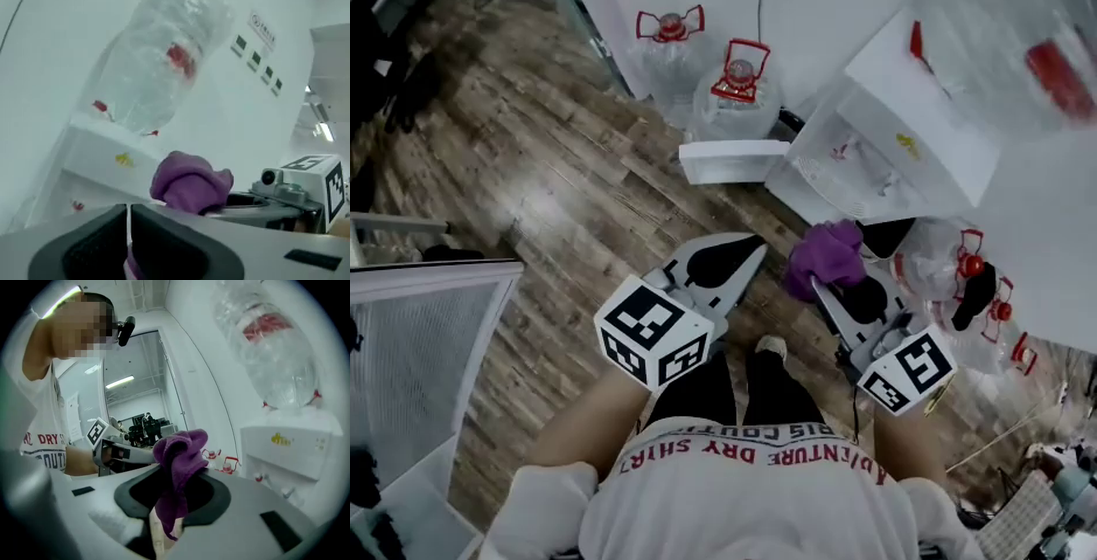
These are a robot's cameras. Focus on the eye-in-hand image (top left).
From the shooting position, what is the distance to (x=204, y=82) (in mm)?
758

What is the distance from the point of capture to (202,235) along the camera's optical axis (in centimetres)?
7.6

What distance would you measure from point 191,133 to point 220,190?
649mm

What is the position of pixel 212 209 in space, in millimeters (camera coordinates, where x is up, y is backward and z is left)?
(-58, -147, -33)

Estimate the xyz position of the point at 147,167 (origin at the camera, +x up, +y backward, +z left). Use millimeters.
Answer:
(-66, -405, 61)

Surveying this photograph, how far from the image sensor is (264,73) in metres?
0.934

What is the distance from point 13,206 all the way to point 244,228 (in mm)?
787

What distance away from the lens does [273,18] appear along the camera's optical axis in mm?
897

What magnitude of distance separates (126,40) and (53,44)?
0.936 ft

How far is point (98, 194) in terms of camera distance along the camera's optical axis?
38.2 centimetres

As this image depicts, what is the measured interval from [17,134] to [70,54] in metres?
0.335

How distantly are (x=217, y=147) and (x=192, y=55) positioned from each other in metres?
0.549

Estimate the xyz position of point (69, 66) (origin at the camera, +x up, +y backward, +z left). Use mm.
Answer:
(244, -464, 336)

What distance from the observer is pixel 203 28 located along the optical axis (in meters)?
0.412

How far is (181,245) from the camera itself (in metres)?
0.073

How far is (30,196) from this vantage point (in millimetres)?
499

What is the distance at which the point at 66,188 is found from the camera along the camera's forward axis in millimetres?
339

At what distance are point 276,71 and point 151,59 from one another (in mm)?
938

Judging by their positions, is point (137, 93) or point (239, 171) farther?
point (239, 171)

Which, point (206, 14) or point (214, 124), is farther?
point (214, 124)

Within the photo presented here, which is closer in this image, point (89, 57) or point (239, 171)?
point (89, 57)

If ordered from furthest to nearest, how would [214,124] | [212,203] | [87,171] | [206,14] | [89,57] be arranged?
[214,124]
[89,57]
[206,14]
[87,171]
[212,203]

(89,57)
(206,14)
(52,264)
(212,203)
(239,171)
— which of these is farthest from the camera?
(239,171)
